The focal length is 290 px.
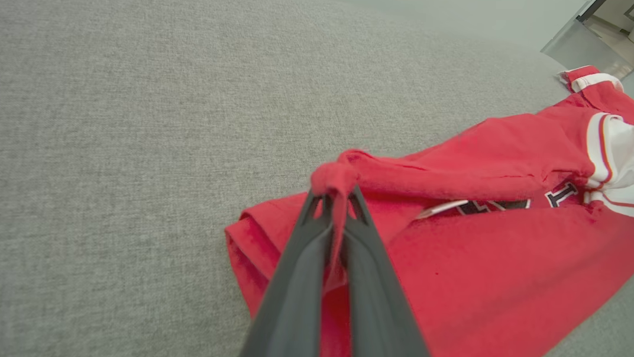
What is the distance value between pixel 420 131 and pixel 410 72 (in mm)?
83

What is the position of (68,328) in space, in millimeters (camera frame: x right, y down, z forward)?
(-92, 56, 107)

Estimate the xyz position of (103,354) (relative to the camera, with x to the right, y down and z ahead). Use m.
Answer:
(-0.079, 0.065, 0.107)

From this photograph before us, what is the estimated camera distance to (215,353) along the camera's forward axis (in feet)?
0.387

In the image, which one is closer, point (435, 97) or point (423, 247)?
point (423, 247)

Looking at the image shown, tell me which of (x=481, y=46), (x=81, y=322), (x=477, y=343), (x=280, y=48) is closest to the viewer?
(x=81, y=322)

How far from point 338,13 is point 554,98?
317 millimetres

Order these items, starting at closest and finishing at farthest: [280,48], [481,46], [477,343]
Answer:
1. [477,343]
2. [280,48]
3. [481,46]

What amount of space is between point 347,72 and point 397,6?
1.860ft

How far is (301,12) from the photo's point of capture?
28.7 centimetres

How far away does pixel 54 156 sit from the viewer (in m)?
0.135

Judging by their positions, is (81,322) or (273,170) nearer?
(81,322)

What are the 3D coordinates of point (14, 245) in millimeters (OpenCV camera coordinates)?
(-121, 27, 113)

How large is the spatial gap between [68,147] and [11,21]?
0.115 meters

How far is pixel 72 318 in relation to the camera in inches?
4.27

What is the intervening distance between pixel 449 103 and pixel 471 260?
0.150 metres

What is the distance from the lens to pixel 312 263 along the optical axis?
0.071 m

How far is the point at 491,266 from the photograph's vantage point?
0.179 meters

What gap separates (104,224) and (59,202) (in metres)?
0.022

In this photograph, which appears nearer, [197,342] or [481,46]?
[197,342]

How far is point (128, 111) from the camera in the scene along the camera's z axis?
15.9 cm

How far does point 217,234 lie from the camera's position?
0.140 m

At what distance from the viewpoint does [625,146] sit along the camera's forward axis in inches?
9.20
